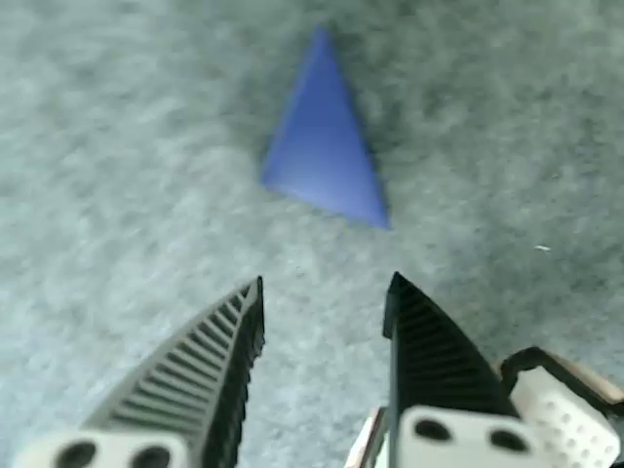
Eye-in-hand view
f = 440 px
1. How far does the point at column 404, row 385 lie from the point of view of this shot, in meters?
About 0.086 meters
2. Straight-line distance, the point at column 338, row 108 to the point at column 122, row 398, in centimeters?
About 9.4 centimeters
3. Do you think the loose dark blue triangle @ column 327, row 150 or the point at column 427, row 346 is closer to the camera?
The point at column 427, row 346
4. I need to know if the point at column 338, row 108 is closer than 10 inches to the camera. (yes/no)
Yes
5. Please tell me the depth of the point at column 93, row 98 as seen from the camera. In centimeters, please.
About 12.6 centimeters
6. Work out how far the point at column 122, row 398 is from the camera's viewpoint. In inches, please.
About 3.3 inches
